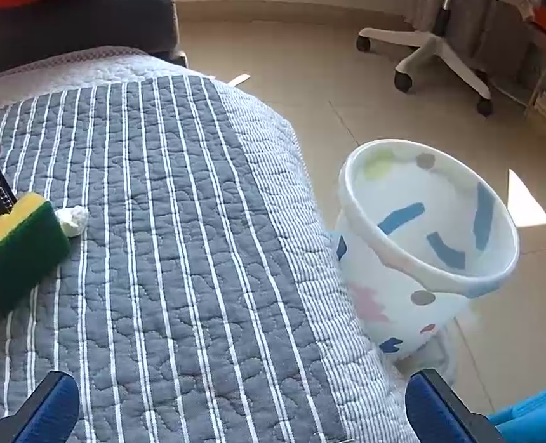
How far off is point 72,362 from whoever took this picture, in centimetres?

Roughly 23.8 centimetres from the viewpoint.

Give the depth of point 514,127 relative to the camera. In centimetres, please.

It's roughly 120.1 centimetres from the lens.

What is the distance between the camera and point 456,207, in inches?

About 16.4 inches from the camera.

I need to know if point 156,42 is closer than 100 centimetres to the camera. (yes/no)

yes

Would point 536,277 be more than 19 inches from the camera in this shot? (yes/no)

yes

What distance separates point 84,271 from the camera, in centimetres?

Looks like 29.3 centimetres.

